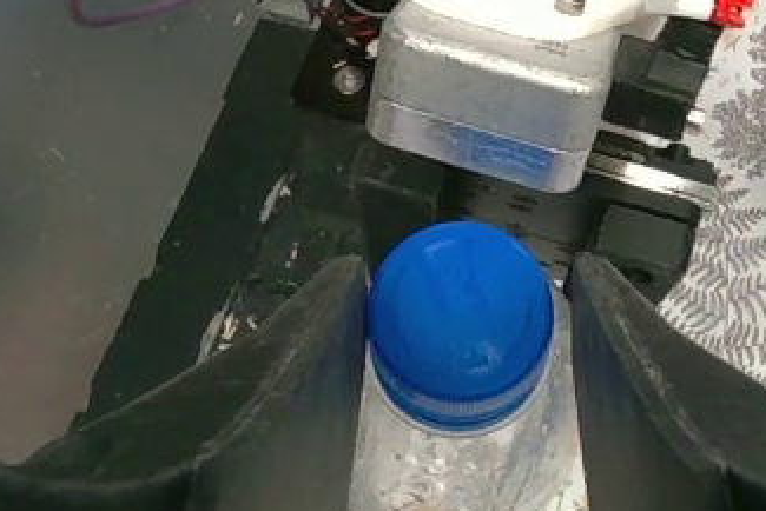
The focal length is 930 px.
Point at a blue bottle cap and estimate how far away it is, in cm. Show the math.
Location: (460, 300)
Edge pixels: (460, 222), (460, 429)
Apparent size = 429 − 222 = 207 px
Actual size ≈ 3.3 cm
Depth = focal length × actual size / apparent size = 930 × 3.3 / 207 = 14.8 cm
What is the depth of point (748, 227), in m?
0.538
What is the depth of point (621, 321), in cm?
11.3
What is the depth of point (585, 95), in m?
0.159
